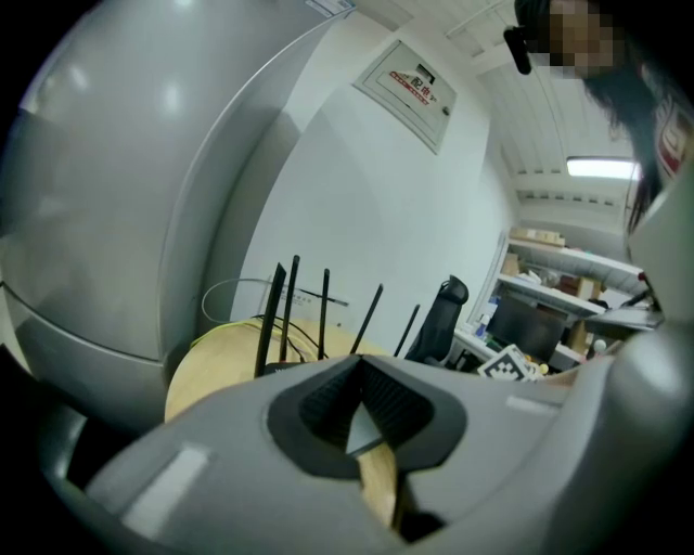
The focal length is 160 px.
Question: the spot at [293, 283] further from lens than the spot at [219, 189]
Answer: No.

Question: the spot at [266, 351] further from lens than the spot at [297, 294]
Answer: No.

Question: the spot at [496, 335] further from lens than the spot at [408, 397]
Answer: Yes.

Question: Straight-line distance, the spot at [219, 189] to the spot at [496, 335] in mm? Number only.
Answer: 2024

